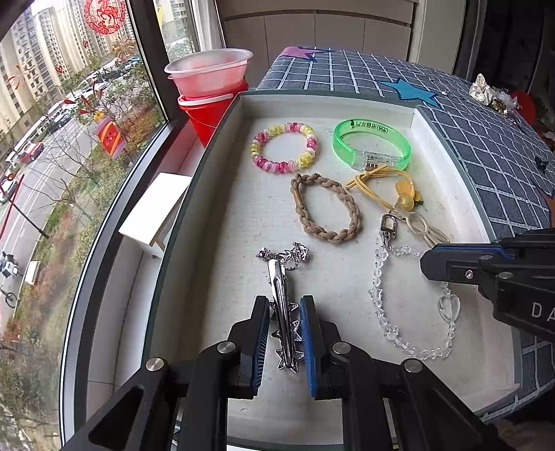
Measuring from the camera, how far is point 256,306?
0.106m

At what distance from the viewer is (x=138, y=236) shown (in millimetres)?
641

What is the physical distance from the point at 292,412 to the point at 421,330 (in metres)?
0.090

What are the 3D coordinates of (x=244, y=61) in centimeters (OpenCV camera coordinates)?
(-14.4, -69.2, 80.4)

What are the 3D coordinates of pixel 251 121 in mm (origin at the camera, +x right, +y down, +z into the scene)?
(-30, -120, 250)

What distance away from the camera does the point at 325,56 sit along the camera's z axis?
0.440m

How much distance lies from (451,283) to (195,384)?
0.533 feet

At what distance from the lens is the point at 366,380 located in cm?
5.6

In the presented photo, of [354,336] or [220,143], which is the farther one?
[220,143]

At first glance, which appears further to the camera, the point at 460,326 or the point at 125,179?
the point at 125,179

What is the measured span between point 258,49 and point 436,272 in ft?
5.028

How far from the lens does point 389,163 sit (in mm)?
176

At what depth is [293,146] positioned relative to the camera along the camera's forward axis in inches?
8.40

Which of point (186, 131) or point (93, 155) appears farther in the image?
point (186, 131)

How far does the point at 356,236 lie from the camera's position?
15.2 centimetres

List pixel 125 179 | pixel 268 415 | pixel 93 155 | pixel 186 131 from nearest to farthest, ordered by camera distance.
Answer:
pixel 268 415 < pixel 93 155 < pixel 125 179 < pixel 186 131

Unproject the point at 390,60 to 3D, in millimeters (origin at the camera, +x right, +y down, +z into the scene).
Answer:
(290, -445, 452)

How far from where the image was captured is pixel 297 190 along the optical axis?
169 millimetres

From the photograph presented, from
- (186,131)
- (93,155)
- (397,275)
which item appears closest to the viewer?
(397,275)

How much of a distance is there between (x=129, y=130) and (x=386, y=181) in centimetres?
101.8

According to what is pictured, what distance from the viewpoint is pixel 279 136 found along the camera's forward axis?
225mm

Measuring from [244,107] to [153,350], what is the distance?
249 mm

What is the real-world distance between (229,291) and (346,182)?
0.122 meters
